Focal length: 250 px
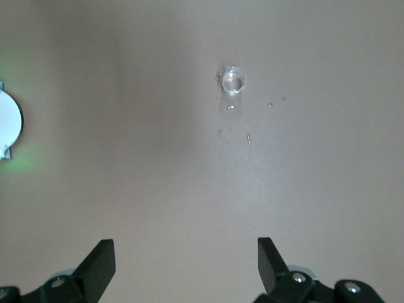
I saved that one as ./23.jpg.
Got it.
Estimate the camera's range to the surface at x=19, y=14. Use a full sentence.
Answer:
In this image, the depth of the surface at x=19, y=14 is roughly 22.1 inches.
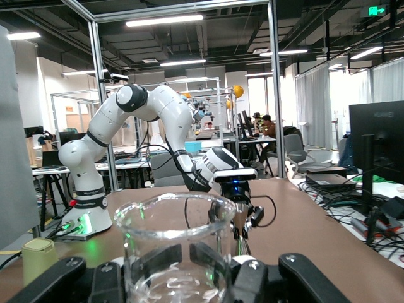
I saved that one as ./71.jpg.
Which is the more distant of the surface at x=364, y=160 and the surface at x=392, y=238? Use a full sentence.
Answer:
Of the surface at x=364, y=160 and the surface at x=392, y=238, the camera is farther from the surface at x=364, y=160.
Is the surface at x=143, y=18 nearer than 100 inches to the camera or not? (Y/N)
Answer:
Y
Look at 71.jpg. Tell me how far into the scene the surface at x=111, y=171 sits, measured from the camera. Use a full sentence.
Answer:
The estimated depth of the surface at x=111, y=171 from the camera is 68.1 inches.
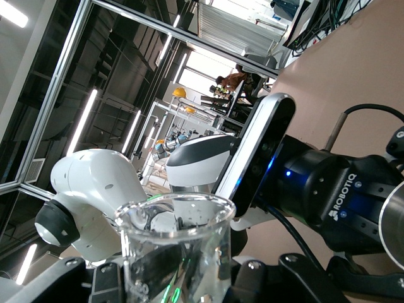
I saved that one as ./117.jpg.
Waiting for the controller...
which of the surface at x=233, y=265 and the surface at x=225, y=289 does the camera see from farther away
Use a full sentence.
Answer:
Comparing the surface at x=233, y=265 with the surface at x=225, y=289, the object at greater depth is the surface at x=233, y=265.
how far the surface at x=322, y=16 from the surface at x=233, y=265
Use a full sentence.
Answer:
The distance of the surface at x=322, y=16 from the surface at x=233, y=265 is about 43.2 inches.
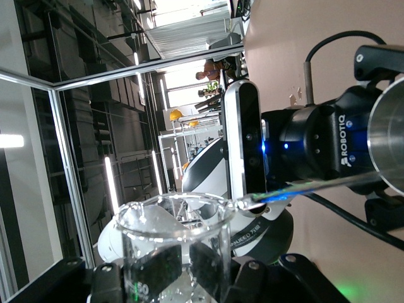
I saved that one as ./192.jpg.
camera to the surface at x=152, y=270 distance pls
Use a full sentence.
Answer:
From where the picture was taken, the surface at x=152, y=270 is about 3.9 inches away.
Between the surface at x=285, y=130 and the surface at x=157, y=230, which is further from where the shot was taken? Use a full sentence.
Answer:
Comparing the surface at x=285, y=130 and the surface at x=157, y=230, the more distant object is the surface at x=285, y=130.
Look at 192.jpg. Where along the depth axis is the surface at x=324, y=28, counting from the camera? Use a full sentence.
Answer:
As far as I can tell, the surface at x=324, y=28 is 19.6 inches from the camera.
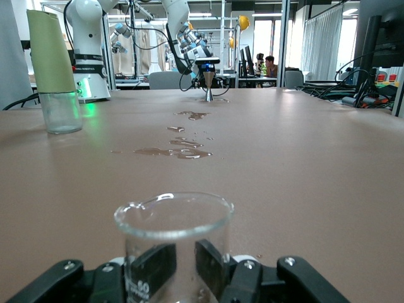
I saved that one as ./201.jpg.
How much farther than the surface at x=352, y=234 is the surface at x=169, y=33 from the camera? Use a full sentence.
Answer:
Measured from the camera, the surface at x=169, y=33 sits behind the surface at x=352, y=234 by 34.6 inches.
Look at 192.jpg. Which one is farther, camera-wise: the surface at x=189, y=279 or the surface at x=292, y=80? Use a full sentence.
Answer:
In terms of distance to the camera, between the surface at x=189, y=279 and the surface at x=292, y=80 the larger belongs to the surface at x=292, y=80.
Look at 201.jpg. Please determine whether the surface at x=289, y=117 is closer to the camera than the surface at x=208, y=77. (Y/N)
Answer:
Y
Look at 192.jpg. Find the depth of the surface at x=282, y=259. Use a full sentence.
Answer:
Looking through the camera, the surface at x=282, y=259 is about 4.1 inches away.
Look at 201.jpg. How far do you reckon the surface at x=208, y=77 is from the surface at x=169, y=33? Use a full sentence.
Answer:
The vector from the surface at x=208, y=77 to the surface at x=169, y=33 has a length of 11.6 inches.
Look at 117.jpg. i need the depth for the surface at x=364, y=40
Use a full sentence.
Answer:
The range from the camera to the surface at x=364, y=40 is 23.7 inches.
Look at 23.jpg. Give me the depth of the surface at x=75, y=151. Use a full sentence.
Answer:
Along the camera's viewing axis, the surface at x=75, y=151 is 22.7 inches out.
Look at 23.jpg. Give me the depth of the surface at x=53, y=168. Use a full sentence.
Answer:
The surface at x=53, y=168 appears at a camera distance of 22.9 inches.
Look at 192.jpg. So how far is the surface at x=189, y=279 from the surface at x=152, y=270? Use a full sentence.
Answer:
The vector from the surface at x=189, y=279 to the surface at x=152, y=270 has a length of 0.6 inches.
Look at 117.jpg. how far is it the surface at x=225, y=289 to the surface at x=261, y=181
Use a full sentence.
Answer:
Between the surface at x=225, y=289 and the surface at x=261, y=181, the distance is 5.6 inches.
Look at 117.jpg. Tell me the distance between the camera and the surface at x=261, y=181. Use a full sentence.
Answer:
The estimated depth of the surface at x=261, y=181 from the camera is 8.9 inches.
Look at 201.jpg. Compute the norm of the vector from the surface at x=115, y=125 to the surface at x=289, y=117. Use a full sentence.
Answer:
In the real scene, the surface at x=115, y=125 and the surface at x=289, y=117 are separated by 18.1 inches, point to point.
